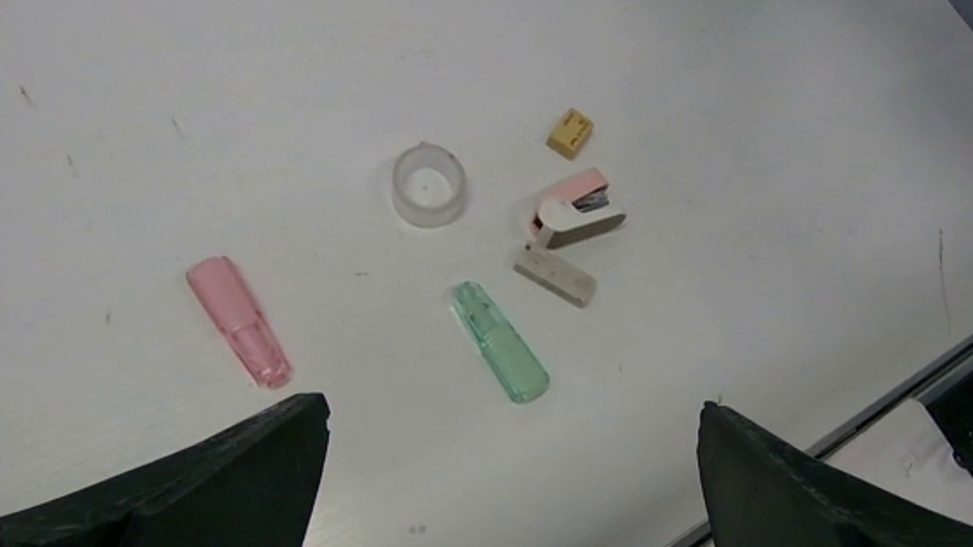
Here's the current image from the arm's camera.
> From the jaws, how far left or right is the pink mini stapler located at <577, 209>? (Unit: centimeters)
right: 3.1 centimetres
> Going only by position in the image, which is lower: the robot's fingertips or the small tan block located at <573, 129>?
the robot's fingertips
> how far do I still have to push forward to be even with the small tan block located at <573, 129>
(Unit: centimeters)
35.0 centimetres
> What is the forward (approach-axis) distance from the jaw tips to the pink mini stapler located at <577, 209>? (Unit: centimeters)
28.0 centimetres
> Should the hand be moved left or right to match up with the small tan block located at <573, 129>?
right
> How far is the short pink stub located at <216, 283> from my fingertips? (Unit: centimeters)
30.6 centimetres
